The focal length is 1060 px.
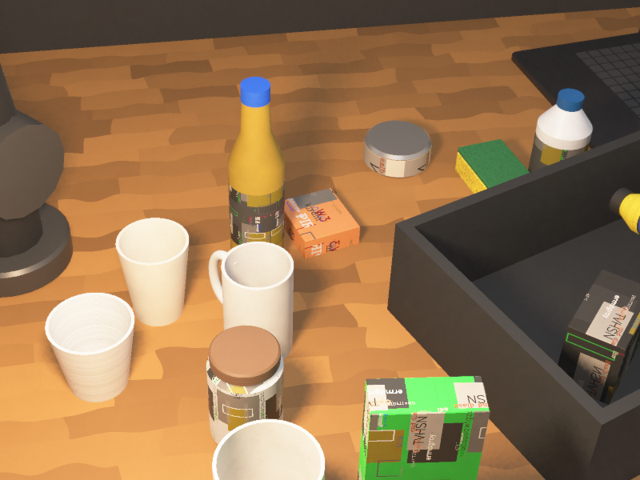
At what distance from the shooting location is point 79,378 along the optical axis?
100.2 cm

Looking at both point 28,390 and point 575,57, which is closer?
point 28,390

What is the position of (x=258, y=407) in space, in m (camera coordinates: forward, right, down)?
(0.943, -0.055, 0.149)

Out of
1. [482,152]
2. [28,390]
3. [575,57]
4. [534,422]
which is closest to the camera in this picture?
[534,422]

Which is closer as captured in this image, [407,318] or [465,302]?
[465,302]

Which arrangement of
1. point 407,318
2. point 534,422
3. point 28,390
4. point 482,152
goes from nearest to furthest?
point 534,422
point 28,390
point 407,318
point 482,152

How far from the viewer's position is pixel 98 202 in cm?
126.9

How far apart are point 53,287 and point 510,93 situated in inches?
27.40

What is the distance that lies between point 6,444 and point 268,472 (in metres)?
0.25

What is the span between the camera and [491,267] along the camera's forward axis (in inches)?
46.45

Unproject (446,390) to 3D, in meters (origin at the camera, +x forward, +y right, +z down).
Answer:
(0.819, 0.098, 0.117)

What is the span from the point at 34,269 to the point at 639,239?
0.69 m

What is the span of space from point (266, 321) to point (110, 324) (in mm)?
157

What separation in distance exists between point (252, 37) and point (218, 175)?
346mm

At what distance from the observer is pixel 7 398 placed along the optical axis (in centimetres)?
103.1

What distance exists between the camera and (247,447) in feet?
2.98

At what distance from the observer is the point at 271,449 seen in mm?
916

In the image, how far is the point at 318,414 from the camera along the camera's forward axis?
102.7cm

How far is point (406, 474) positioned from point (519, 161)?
0.56m

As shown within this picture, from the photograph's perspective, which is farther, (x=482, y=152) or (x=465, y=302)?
(x=482, y=152)

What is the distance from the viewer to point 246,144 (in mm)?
1076

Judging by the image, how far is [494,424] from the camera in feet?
3.36

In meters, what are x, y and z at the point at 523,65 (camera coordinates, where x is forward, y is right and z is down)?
(1.517, 0.292, -0.251)
